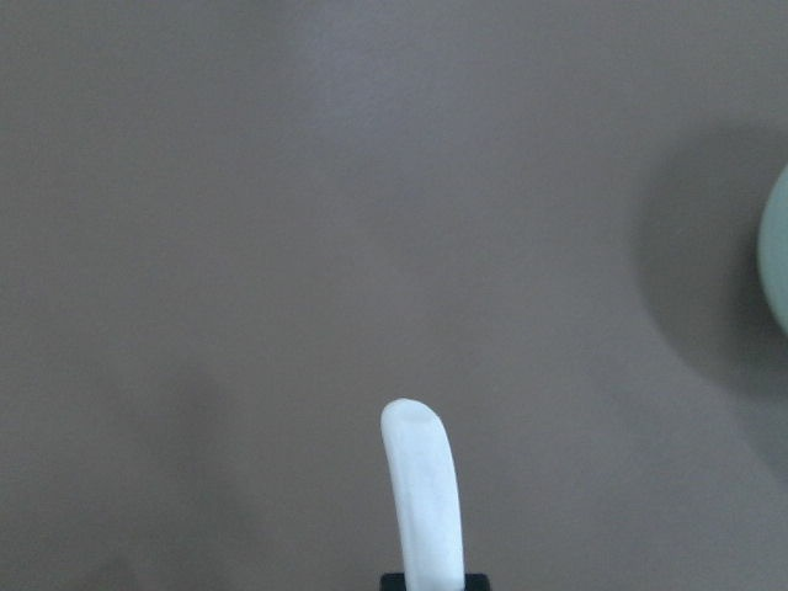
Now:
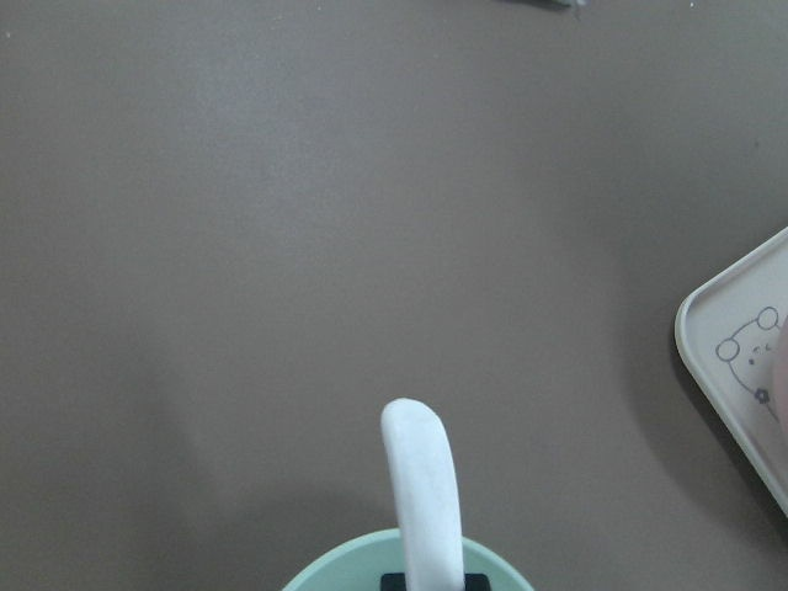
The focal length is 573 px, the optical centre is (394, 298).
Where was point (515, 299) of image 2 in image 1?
out of view
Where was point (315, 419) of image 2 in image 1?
[651, 125]
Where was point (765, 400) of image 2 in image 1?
out of view
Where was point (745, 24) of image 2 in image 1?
out of view
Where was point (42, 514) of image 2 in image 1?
[452, 216]
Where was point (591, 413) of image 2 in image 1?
out of view
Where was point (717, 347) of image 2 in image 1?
out of view
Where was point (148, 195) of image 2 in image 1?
out of view
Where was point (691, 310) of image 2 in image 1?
out of view
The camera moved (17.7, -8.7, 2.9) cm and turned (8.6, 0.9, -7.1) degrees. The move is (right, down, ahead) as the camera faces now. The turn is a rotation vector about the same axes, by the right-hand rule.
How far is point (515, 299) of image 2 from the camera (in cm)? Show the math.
Same point in image 1: out of view, so can't triangulate
Estimated depth ≈ 32.8 cm
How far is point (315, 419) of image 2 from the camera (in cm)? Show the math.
Same point in image 1: (651, 125)
Lens distortion: small
Without the rotation = (651, 125) rotated by (-8.6, -0.9, 7.1) degrees = (647, 247)
Shift in x = 647 − 315 = 332 px
Pixels from centre = 647 − 394 = 253 px
Depth = (focal length × move right − pixels from centre × move ahead) ÷ shift = (573 × 17.7 − 253 × 2.9) ÷ 332 = (10142.1 − 733.7) ÷ 332 = 9408.4 ÷ 332 = 28.3 cm
